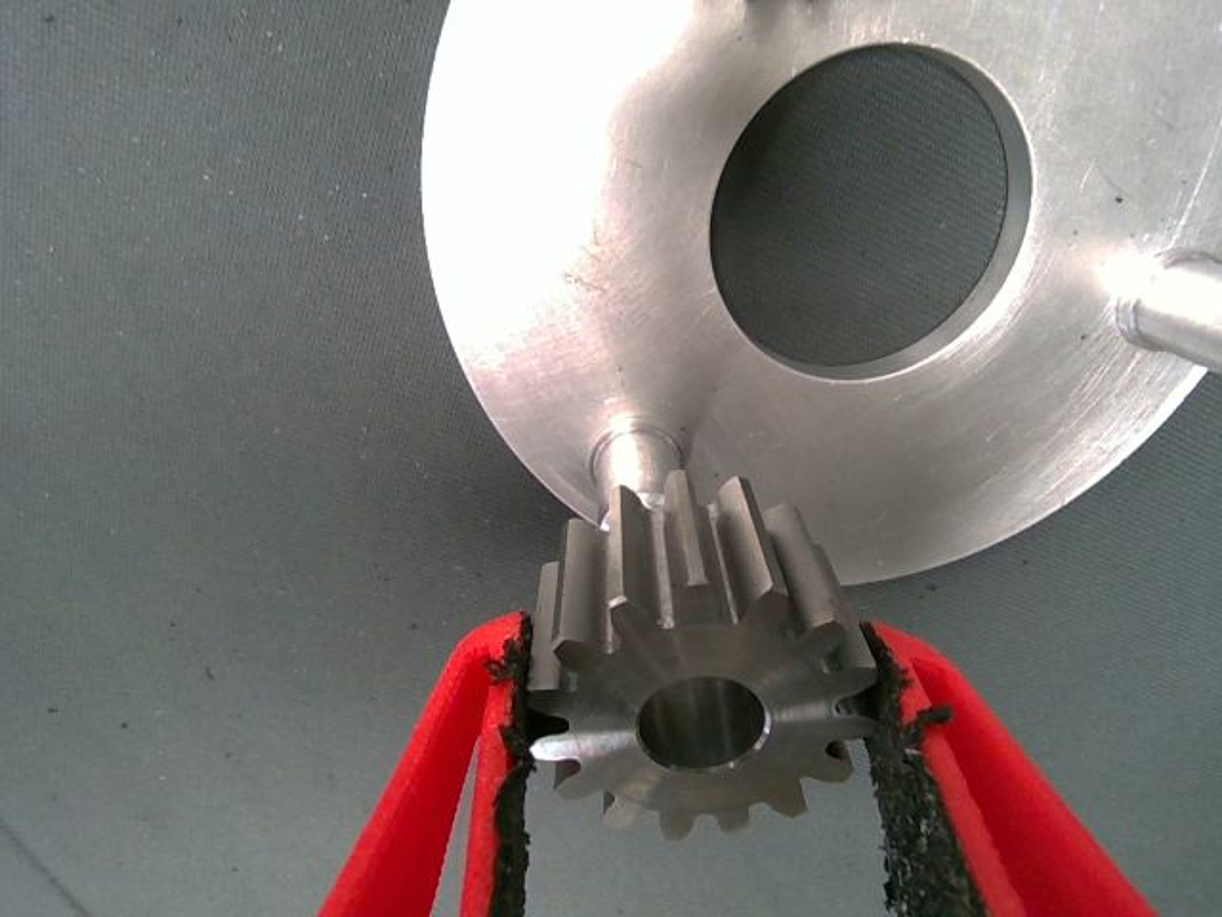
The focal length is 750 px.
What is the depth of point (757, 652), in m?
0.080
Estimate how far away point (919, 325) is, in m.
0.129
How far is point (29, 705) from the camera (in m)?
0.158
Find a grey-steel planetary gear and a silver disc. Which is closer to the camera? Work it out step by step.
Grey-steel planetary gear: pixel (701, 660), depth ≈ 8.0 cm
Silver disc: pixel (587, 119), depth ≈ 10.6 cm
Comparison: 8.0 < 10.6
Answer: grey-steel planetary gear
